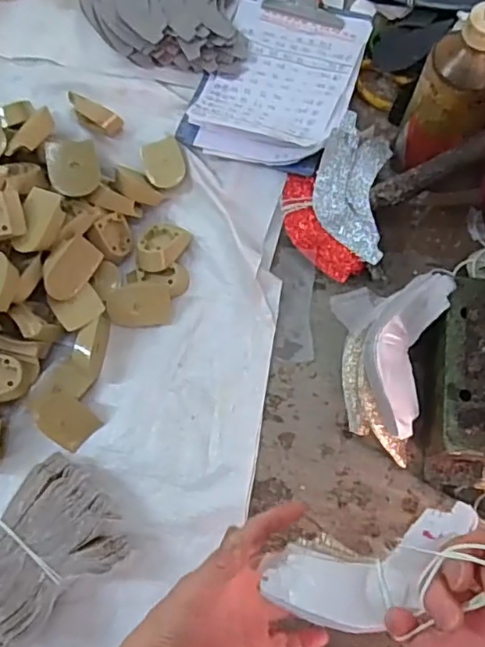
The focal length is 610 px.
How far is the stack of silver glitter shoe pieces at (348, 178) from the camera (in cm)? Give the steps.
Edges: (354, 112), (342, 245)
Real span: about 12.6 cm
Span in the image = sqrt((354 - 342)^2 + (245 - 112)^2) = 134 px
Distance from the camera = focal length * real span / span in the image = 610 * 12.6 / 134 = 57.4 cm
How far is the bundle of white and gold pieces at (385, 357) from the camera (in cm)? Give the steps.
Edges: (445, 271), (394, 461)
Real span: about 17.0 cm
Span in the image = sqrt((445 - 394)^2 + (461 - 271)^2) = 197 px
Distance from the camera = focal length * real span / span in the image = 610 * 17.0 / 197 = 52.6 cm
